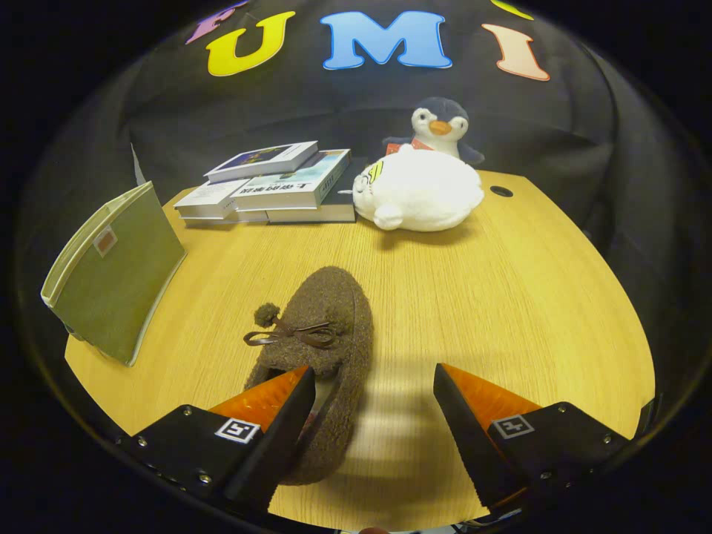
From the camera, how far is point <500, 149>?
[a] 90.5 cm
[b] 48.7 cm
b

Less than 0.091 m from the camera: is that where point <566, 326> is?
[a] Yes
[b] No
b

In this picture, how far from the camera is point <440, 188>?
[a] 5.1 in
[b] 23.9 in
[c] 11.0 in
c

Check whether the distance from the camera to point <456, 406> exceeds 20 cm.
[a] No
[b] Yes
a

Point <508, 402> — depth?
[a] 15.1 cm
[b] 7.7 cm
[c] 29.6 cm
b

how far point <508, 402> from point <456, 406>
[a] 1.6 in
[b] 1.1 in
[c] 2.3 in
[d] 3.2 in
b

